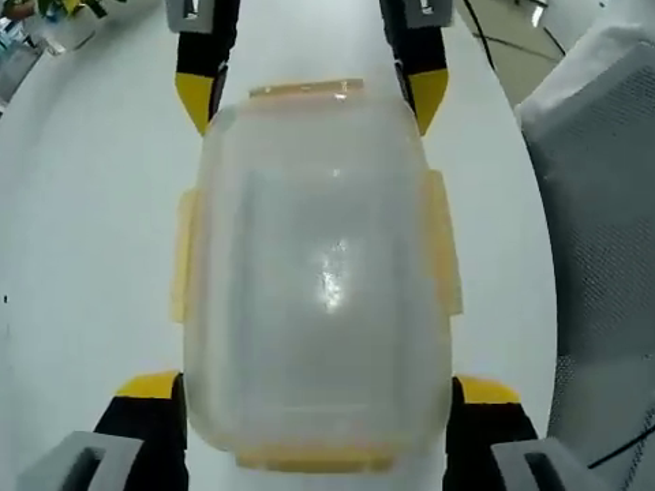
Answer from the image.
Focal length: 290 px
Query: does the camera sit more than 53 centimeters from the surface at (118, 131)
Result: no
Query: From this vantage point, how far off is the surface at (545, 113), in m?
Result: 0.192
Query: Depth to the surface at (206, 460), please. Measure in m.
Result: 0.149
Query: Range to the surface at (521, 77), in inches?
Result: 49.3
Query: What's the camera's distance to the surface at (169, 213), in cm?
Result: 20.4
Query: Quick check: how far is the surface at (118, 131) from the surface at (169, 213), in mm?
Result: 154
